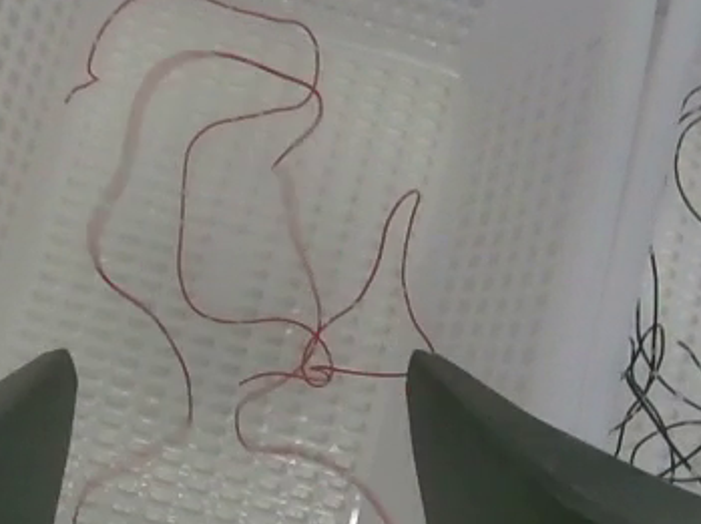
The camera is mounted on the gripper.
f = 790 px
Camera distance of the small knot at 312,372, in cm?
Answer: 37.1 cm
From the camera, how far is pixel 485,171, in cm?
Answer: 37.1 cm
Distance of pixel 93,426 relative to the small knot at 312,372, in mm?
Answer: 106 mm
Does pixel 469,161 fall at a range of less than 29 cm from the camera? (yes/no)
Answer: no
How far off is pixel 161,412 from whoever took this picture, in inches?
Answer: 14.0 in
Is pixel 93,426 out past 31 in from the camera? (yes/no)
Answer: no
